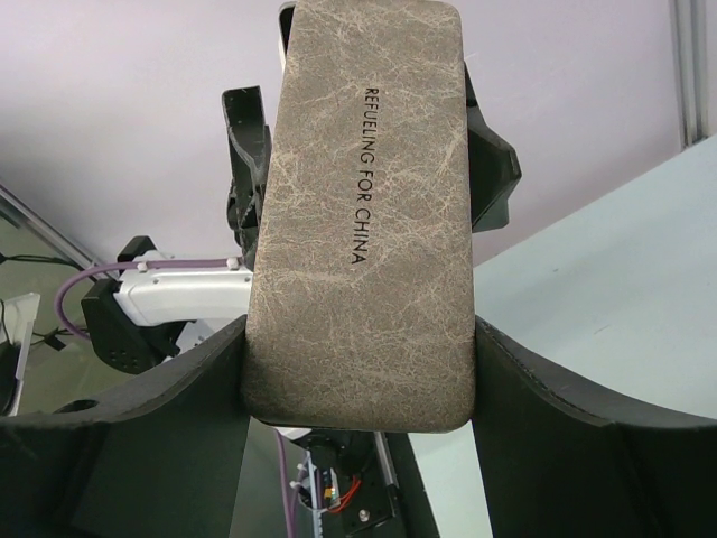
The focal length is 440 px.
**The surface at (x=194, y=278) or the surface at (x=613, y=501), farther from camera? Tell me briefly.**
The surface at (x=194, y=278) is further.

**I need to know: is the surface at (x=273, y=178) nearer the camera than the surface at (x=638, y=63) is? Reply YES or NO.**
YES.

**How much distance separates the camera from the surface at (x=376, y=194)? Roughly is fine. Tell me briefly.**
138 mm or so.

**Tell me the distance between the camera and the surface at (x=192, y=470). Roughly is fine. Tell me briefly.**
Roughly 87 mm from the viewpoint.

**Tell me the distance from the viewpoint to the surface at (x=168, y=480). Roughly is fine. Tell me briefly.**
I'd say 76 mm.

**Estimate the distance that separates the surface at (x=376, y=194) and the surface at (x=613, y=501). Roughly is fine. Tell me briefly.**
Roughly 100 mm in a straight line.

**How long would a straight line from the surface at (x=638, y=63) to the surface at (x=168, y=480) be? Roughly is fine. Tell me briefly.**
Around 889 mm.

